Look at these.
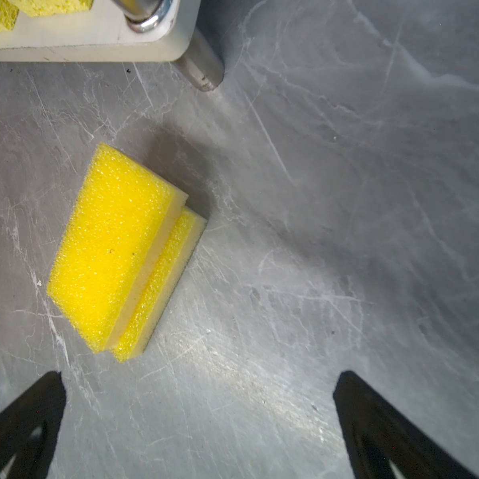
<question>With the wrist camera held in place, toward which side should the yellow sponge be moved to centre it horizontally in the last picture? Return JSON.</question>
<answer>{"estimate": "right"}</answer>
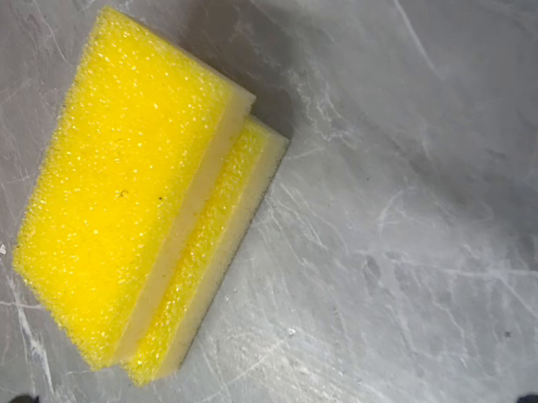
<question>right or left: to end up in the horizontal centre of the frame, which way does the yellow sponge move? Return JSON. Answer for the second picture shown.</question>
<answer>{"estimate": "right"}</answer>
